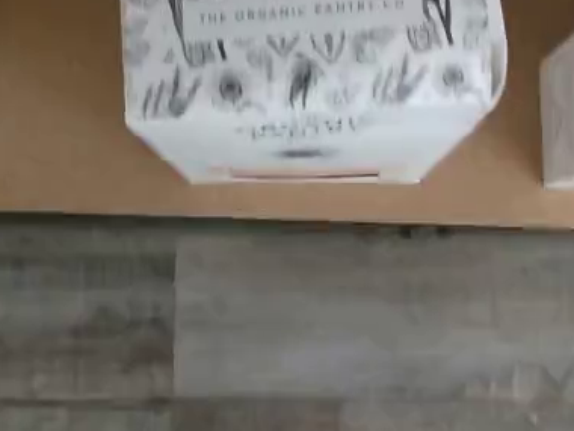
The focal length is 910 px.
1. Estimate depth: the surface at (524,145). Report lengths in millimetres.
470 millimetres
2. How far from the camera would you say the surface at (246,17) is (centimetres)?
29.0 centimetres
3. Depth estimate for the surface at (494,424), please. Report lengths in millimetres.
529 millimetres
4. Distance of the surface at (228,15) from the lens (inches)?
11.4 inches
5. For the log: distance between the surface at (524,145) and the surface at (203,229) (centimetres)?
19.2 centimetres
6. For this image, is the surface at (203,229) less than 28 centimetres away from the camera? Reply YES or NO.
NO
